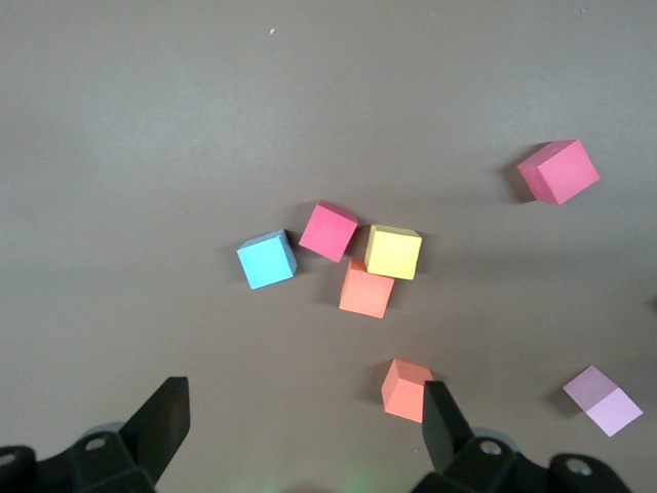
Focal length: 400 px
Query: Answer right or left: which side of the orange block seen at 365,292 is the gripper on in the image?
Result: Left
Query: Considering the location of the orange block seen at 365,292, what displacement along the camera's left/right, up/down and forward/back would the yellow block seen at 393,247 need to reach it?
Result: Left 3.6 centimeters, then down 6.2 centimeters, then forward 1.5 centimeters
